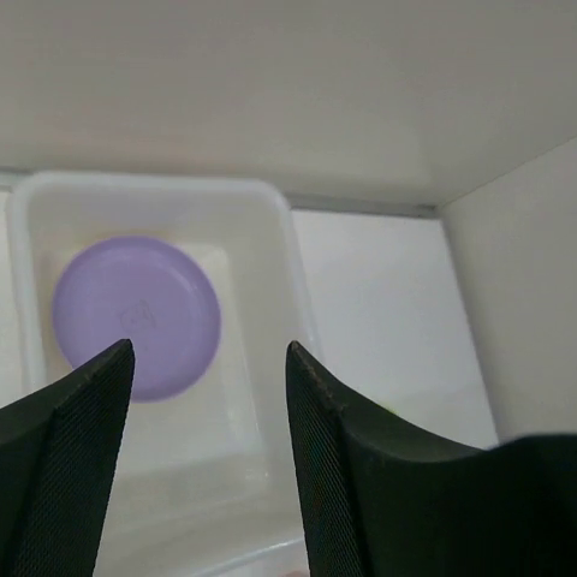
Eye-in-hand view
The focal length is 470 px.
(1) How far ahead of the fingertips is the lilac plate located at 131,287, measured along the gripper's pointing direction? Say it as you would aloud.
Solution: twenty-eight centimetres
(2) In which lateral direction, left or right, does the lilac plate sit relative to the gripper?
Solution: left
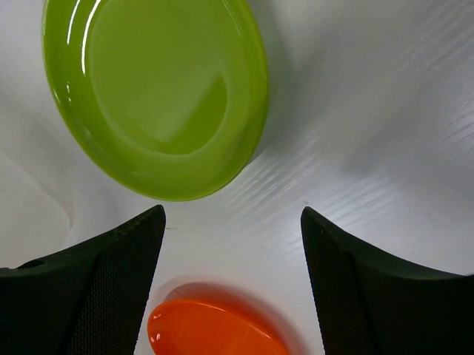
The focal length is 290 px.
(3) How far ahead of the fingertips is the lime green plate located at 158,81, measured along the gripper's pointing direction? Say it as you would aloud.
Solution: eight centimetres
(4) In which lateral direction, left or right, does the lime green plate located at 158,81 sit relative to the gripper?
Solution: left
